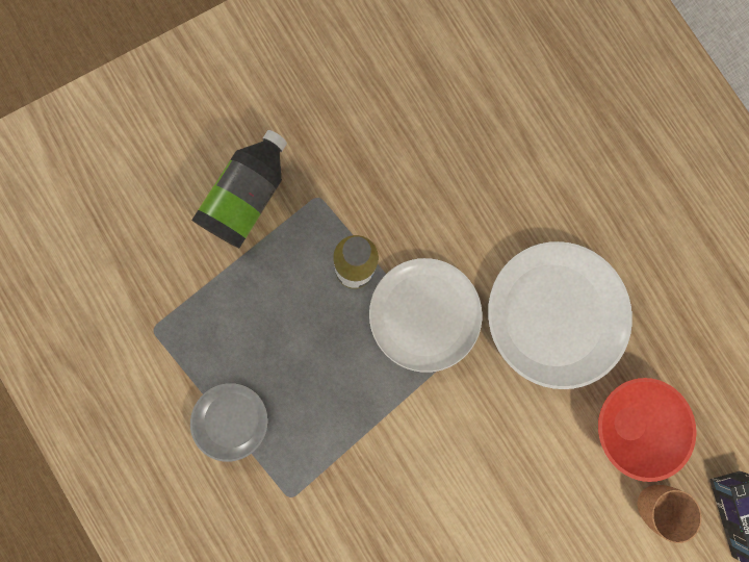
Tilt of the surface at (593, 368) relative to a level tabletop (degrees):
39
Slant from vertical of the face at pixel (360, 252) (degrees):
90
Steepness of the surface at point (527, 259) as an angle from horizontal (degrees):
39
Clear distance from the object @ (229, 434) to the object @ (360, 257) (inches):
7.1
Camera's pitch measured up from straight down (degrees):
7
